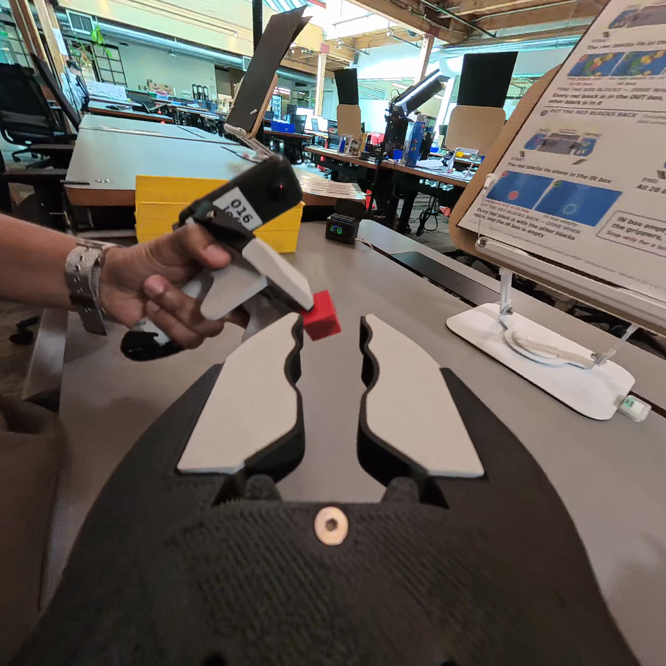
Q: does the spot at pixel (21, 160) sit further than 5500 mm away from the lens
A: No.
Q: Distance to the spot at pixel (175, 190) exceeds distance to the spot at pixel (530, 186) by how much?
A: Around 272 mm.
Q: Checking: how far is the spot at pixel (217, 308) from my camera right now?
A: Around 170 mm.
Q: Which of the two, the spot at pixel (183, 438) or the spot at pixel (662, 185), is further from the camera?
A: The spot at pixel (662, 185).
